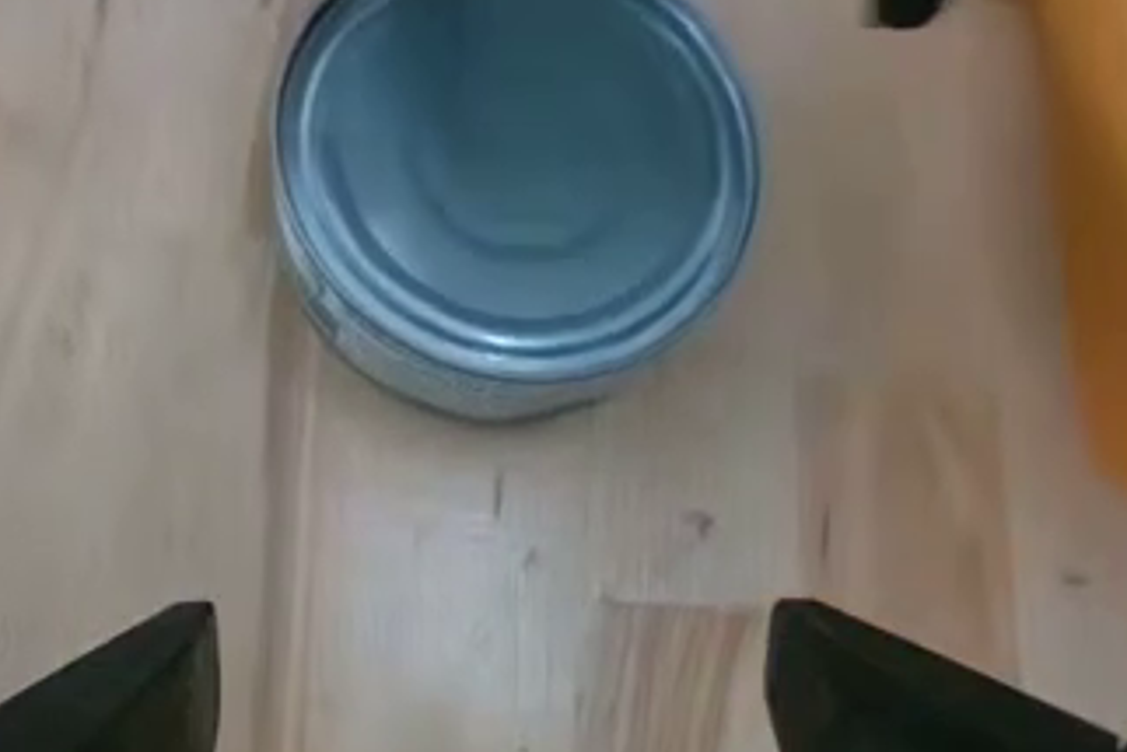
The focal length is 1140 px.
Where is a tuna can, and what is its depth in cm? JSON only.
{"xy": [516, 159], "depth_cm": 19.2}
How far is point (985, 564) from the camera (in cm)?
22.2
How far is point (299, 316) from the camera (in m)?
0.217
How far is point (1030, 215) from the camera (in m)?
0.242
